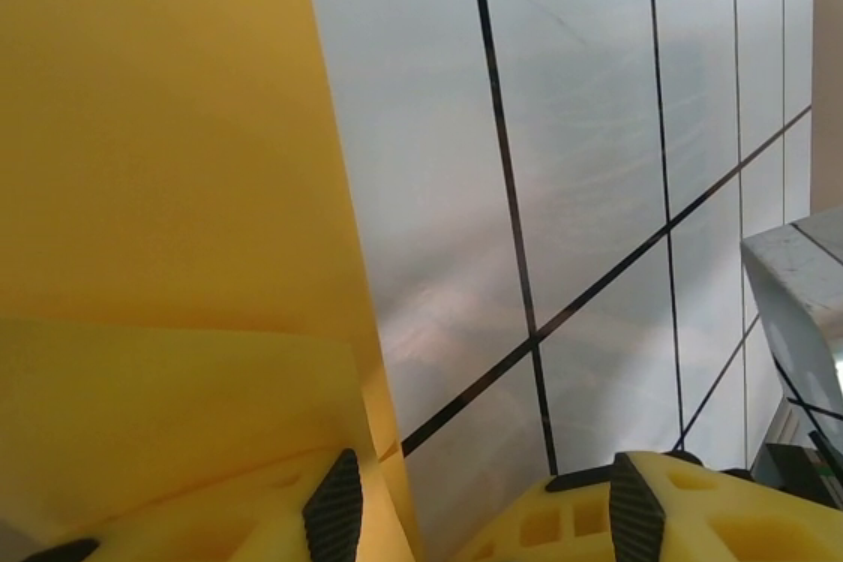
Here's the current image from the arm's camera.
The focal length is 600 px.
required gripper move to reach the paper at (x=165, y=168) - 43 mm left; 48 mm up; 7 mm forward
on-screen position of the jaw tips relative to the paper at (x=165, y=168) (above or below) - below
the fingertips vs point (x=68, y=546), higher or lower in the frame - higher
